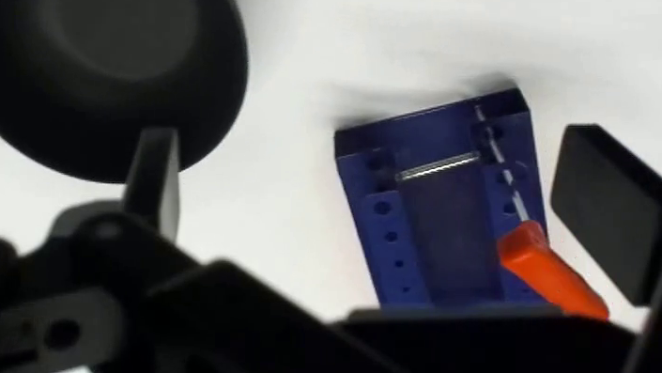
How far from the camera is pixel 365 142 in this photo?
47.8 centimetres

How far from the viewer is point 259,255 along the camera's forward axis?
0.542 meters

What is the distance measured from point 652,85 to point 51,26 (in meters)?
0.395

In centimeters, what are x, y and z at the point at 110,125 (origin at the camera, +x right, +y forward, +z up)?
(-14.8, 45.0, 4.1)

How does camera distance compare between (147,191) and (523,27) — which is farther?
(523,27)

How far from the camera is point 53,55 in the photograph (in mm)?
437

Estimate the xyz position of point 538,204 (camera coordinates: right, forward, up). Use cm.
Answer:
(13.3, 46.3, -1.1)

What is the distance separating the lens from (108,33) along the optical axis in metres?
0.441

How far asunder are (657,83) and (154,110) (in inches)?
12.95

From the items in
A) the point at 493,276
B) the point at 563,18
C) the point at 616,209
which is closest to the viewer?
the point at 616,209

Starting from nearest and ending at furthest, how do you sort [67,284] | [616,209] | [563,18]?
1. [67,284]
2. [616,209]
3. [563,18]

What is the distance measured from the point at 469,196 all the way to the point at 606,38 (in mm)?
132

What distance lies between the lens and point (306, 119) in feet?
1.587

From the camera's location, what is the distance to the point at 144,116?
0.453 metres

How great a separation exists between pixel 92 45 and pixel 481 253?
0.996ft

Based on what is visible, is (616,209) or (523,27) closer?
(616,209)

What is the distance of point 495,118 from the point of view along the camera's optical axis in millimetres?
459

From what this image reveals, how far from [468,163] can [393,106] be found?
6.2cm

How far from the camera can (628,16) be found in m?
0.443

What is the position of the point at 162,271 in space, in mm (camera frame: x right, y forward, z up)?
(-24, 99, -12)

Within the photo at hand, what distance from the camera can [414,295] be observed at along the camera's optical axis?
49.5cm

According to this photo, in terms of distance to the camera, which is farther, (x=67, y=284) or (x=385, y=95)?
(x=385, y=95)

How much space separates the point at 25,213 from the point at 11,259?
0.472 meters
